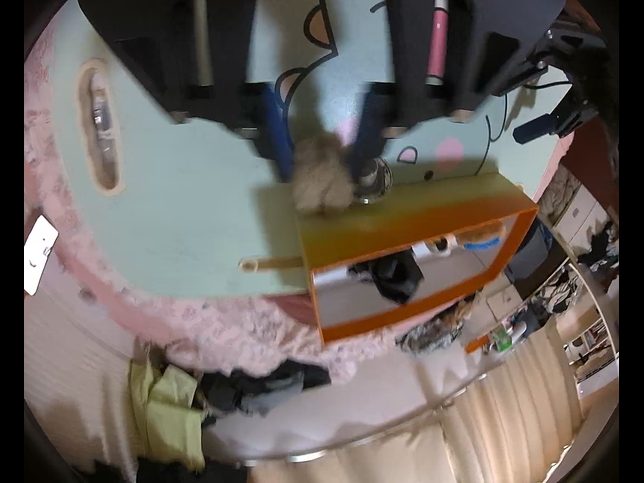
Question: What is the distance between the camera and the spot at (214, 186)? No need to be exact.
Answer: 0.15 m

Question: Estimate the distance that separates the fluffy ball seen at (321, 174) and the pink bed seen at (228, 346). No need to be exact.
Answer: 0.63 m

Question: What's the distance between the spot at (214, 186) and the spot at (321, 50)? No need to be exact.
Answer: 0.12 m

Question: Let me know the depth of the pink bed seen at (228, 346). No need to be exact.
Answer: 0.56 m

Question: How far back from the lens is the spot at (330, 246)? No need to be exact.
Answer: 0.14 m

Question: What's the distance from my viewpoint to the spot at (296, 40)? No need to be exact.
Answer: 0.10 m

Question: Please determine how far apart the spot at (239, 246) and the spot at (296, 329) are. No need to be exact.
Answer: 0.40 m

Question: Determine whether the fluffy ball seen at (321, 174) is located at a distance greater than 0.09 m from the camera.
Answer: yes

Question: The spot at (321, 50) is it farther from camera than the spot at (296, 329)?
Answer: no

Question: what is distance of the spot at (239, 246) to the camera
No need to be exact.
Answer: 0.19 m

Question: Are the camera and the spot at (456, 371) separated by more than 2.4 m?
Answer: no

